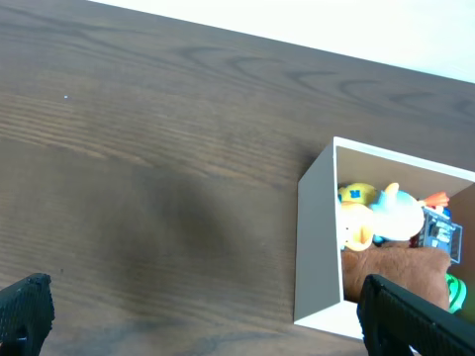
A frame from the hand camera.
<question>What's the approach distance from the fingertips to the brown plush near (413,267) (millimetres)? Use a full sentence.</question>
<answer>Along the tool axis, the brown plush near (413,267) sits beyond the tool tip by 164 millimetres.</answer>
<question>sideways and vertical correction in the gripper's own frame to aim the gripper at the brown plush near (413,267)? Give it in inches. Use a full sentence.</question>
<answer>In the gripper's frame, pointing the fingers straight at the brown plush near (413,267) calls for a shift of 7.9 inches right and 5.4 inches down.</answer>
